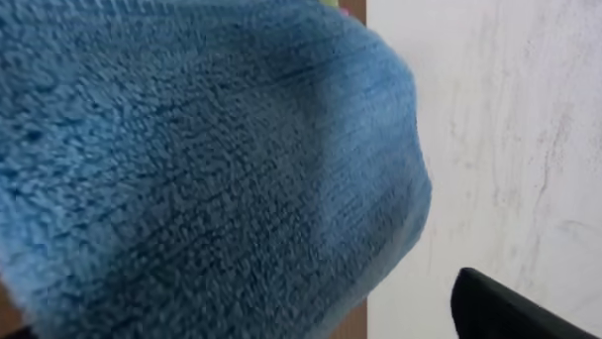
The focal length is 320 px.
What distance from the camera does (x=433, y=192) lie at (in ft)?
1.069

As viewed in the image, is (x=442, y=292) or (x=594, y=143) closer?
(x=594, y=143)

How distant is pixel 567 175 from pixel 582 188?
0.043ft

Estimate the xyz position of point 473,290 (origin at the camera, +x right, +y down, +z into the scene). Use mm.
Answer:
(45, 32, 83)

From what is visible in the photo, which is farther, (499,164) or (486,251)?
(486,251)

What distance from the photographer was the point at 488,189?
11.38 inches

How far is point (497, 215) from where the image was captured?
290 millimetres

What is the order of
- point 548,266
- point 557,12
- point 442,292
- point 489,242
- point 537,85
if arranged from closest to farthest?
point 557,12 → point 537,85 → point 548,266 → point 489,242 → point 442,292

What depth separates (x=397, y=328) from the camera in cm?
41.1

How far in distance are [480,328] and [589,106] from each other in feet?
0.758

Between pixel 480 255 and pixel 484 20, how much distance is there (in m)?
0.214

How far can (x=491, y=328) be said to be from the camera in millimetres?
76

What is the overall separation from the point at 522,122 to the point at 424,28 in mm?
114

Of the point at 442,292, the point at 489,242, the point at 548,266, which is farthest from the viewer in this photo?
the point at 442,292

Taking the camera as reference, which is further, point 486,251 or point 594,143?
point 486,251

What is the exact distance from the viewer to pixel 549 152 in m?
0.249

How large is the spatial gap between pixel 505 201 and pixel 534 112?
0.265 ft

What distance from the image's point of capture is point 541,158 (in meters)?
0.254

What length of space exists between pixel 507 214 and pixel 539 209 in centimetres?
2.5

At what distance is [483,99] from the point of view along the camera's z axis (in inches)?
10.63

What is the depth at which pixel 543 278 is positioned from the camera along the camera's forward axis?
0.278 meters

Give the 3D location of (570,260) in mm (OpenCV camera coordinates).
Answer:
(221, 74, 259)

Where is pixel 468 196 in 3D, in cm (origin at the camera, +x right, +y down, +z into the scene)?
(16.0, 2.6, 30.3)
